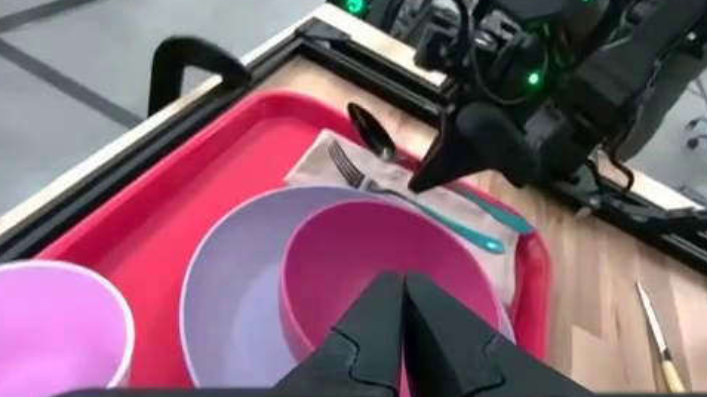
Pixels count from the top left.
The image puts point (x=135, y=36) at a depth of 201.3 cm.
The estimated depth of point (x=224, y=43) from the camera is 219.1 cm.
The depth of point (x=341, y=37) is 66.4 cm.
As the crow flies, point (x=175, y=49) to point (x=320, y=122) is 16.5 cm.
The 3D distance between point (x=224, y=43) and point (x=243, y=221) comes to 201.6 cm.
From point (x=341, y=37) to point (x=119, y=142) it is 35.6 cm.
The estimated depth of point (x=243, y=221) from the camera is 37.1 cm.
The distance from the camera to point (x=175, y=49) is 49.7 cm.
